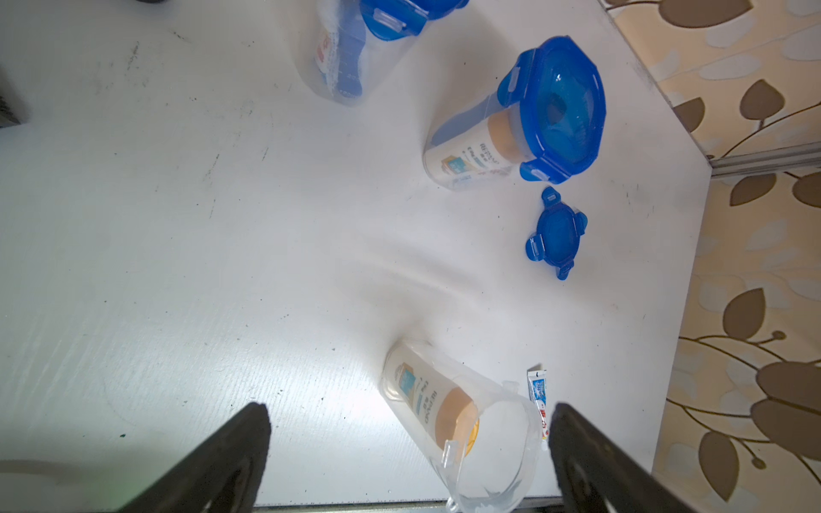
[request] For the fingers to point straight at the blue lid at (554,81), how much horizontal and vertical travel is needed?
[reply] 10.5 centimetres to the right and 10.1 centimetres up in the tool frame.
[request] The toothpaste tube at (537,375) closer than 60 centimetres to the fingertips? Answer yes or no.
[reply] yes
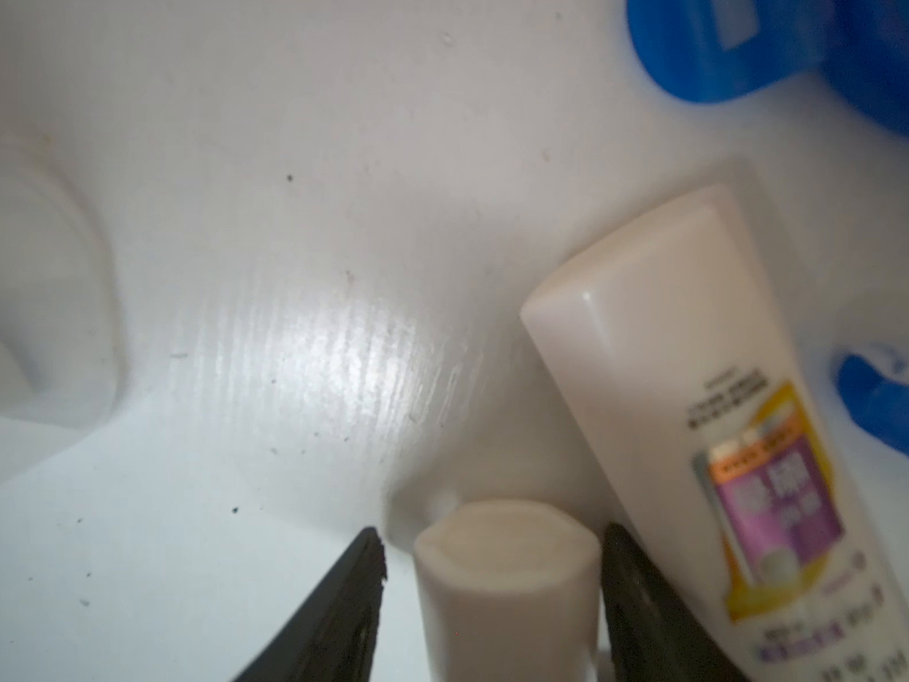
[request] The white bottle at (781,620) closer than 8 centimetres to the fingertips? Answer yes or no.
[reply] yes
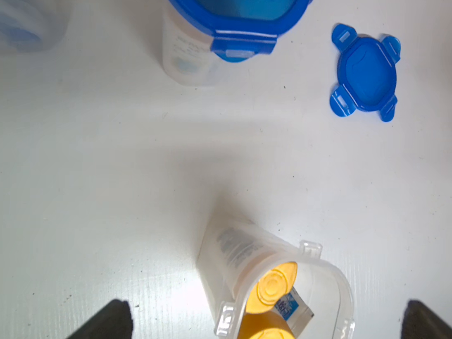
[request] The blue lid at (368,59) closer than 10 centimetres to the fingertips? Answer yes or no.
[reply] no
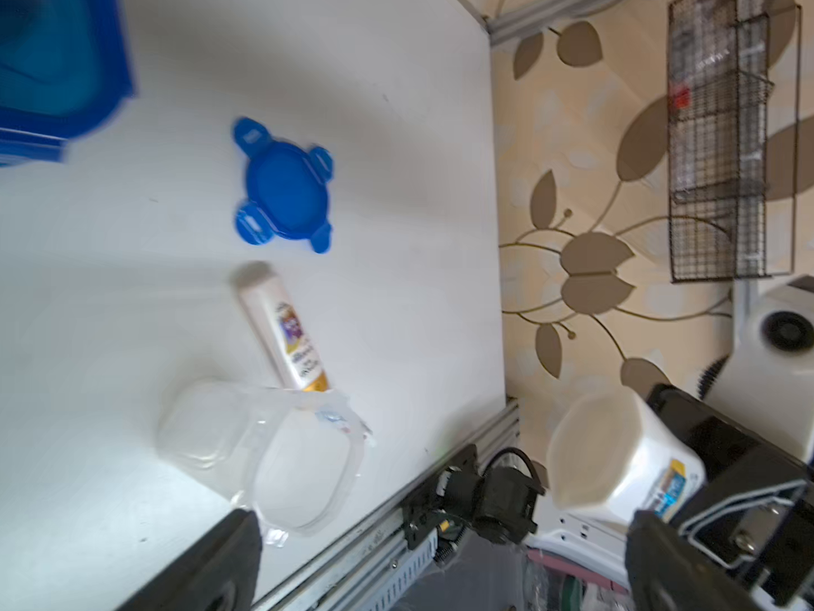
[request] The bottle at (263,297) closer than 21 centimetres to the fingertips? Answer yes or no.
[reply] no
